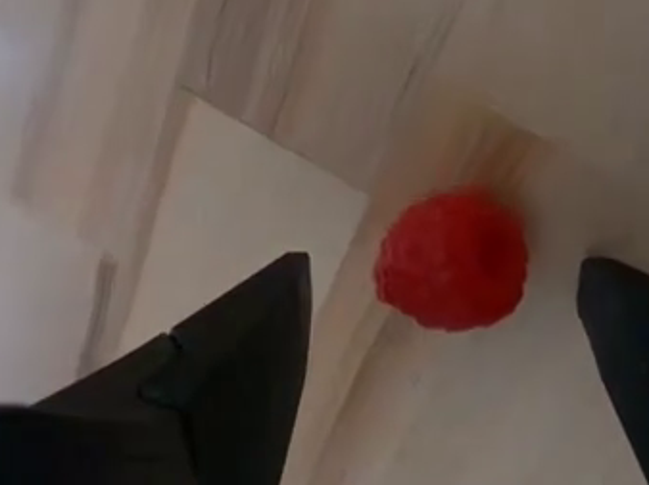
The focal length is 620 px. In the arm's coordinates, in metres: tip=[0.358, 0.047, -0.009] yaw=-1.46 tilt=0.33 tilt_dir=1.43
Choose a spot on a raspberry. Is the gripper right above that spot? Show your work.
Raspberry: pixel (450, 259)
Spot straight below the gripper: (452, 289)
Error right in the image ≈ 0.002 m
Error up in the image ≈ 0.010 m
Image right, in the arm's axes = (cos(yaw), sin(yaw)) = (cos(-1.46), sin(-1.46)) = (0.111, -0.994)
Image up, in the arm's axes = (-sin(yaw), cos(yaw)) = (0.994, 0.111)
Move = error right × image right + error up × image up = 0.002 × (0.111, -0.994) + 0.010 × (0.994, 0.111) = (0.010, -0.001) m
Target = tip + move = (0.358, 0.047) + (0.010, -0.001) = (0.368, 0.046) m
Distance to move = √(0.010² + (-0.001)²) = 0.010 m
Lined up (within 0.02 m)? 0.010 < 0.02, so yes
